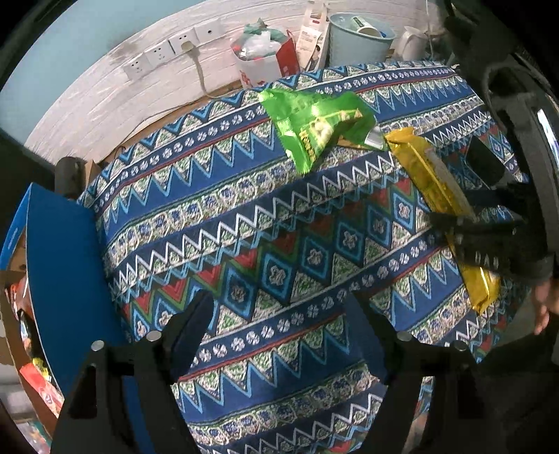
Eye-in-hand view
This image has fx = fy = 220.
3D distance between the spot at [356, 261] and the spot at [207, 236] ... 0.13 metres
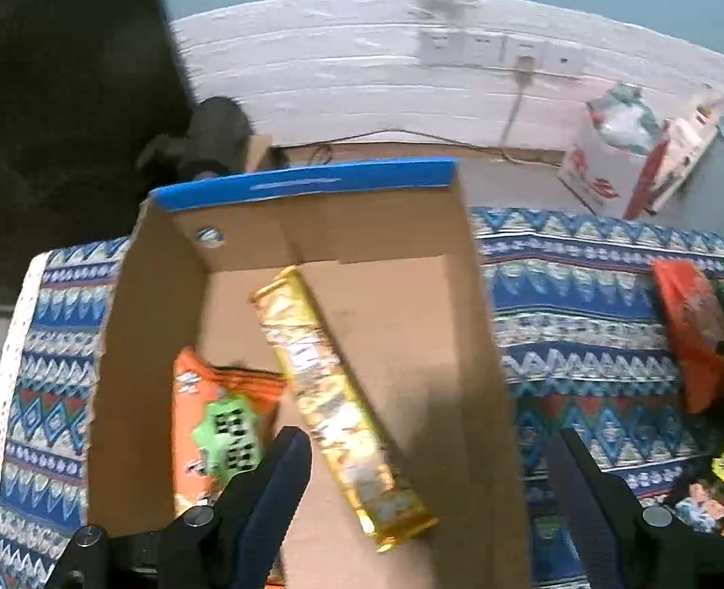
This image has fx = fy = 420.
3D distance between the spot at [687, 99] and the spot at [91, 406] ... 1.10 metres
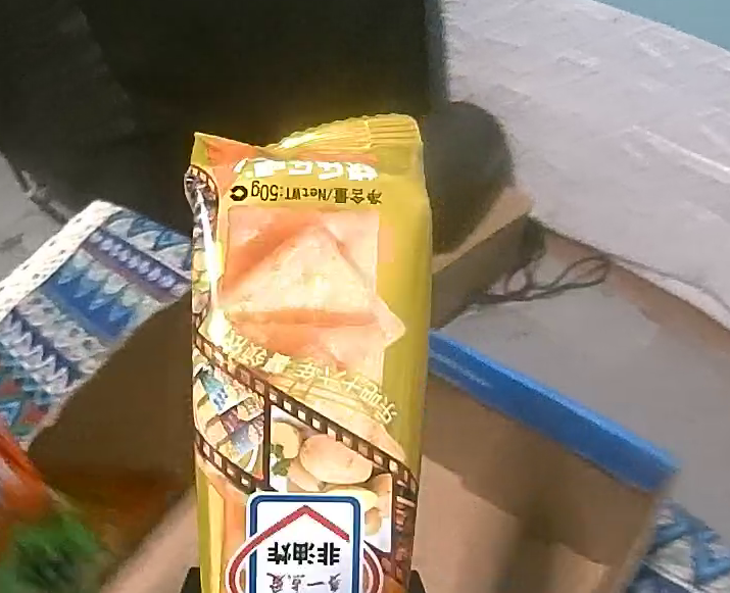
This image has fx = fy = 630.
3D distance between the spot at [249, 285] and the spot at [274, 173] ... 0.02 metres
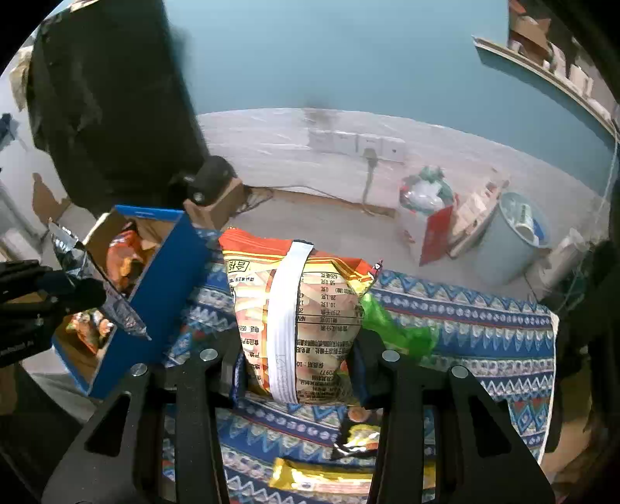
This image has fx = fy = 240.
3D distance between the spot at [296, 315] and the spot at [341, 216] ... 0.90 metres
